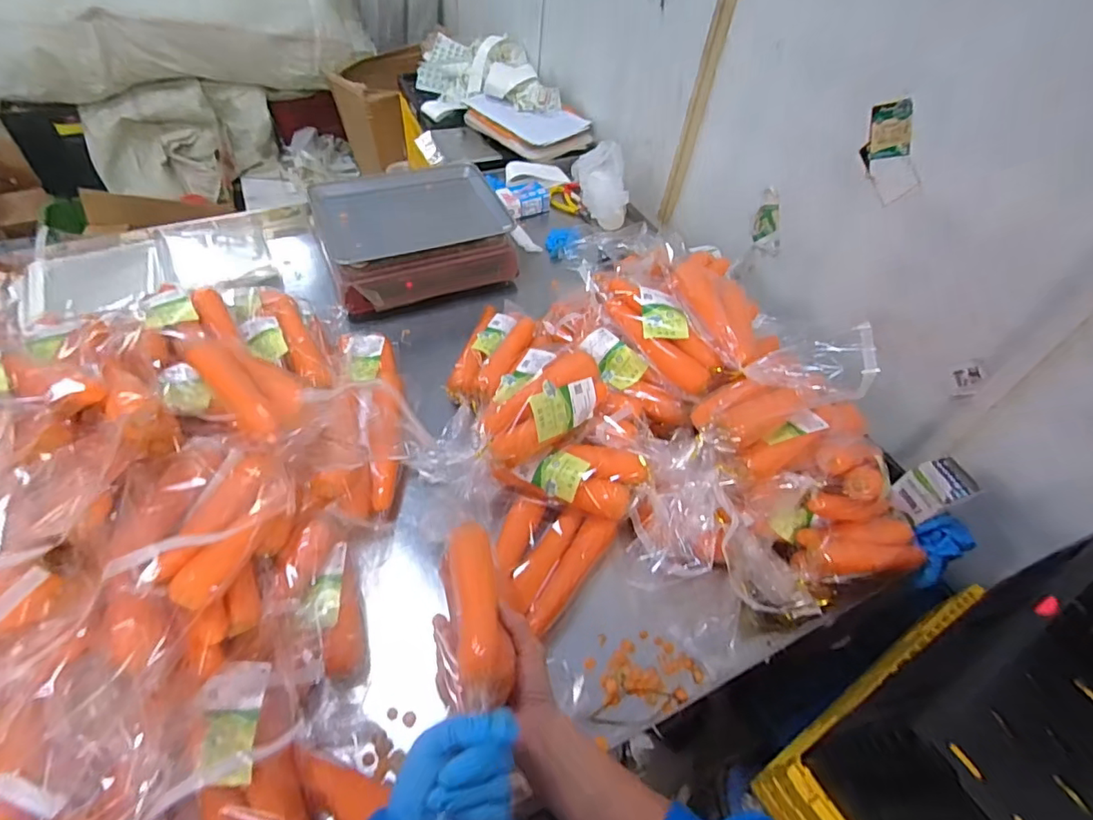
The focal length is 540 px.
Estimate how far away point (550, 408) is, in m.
0.676
